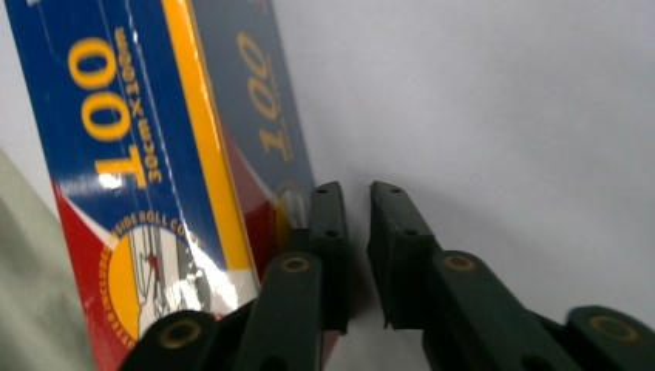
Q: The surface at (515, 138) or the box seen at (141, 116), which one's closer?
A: the box seen at (141, 116)
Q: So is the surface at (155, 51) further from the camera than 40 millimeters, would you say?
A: yep
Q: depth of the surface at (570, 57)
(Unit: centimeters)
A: 11.4 centimeters
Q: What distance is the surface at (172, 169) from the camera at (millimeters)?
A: 97 millimeters
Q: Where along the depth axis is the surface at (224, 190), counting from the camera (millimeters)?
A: 94 millimeters
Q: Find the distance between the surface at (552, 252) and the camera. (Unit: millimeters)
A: 121 millimeters
